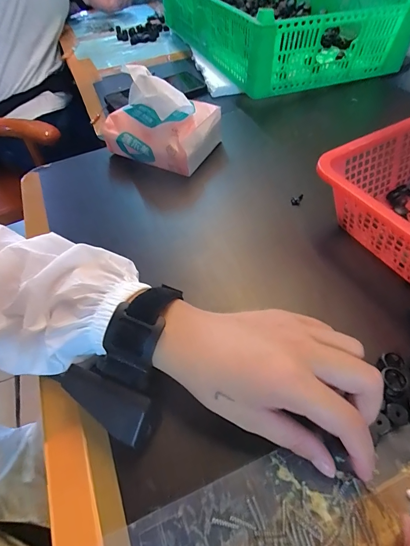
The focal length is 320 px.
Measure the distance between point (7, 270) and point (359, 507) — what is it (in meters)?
0.290

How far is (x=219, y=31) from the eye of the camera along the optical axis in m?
0.537

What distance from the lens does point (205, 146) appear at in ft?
1.358

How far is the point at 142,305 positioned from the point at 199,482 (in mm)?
122

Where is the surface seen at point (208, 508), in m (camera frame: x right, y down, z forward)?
(0.002, 0.146, 0.211)

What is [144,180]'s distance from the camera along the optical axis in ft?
1.398

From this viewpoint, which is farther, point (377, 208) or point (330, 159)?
point (330, 159)

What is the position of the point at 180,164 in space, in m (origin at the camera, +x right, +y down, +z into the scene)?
(-0.031, -0.137, 0.398)

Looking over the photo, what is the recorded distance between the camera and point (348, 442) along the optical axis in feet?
0.633

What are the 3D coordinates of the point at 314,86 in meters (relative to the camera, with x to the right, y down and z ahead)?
(0.179, -0.307, 0.518)

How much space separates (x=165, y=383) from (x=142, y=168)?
297 millimetres

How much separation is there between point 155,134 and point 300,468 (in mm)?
373

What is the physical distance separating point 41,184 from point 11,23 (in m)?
0.552

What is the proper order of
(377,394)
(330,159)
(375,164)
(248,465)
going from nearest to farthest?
(377,394), (248,465), (330,159), (375,164)

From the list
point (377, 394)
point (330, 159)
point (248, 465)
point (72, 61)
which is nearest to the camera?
point (377, 394)

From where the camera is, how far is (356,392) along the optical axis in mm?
199

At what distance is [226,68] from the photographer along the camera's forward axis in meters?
0.540

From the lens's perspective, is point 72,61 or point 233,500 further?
point 72,61

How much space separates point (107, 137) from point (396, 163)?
0.352 metres

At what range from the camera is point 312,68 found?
498 millimetres

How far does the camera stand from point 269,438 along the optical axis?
21.7cm

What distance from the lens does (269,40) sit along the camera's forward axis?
43.1 centimetres

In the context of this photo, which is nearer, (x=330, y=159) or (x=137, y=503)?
(x=137, y=503)
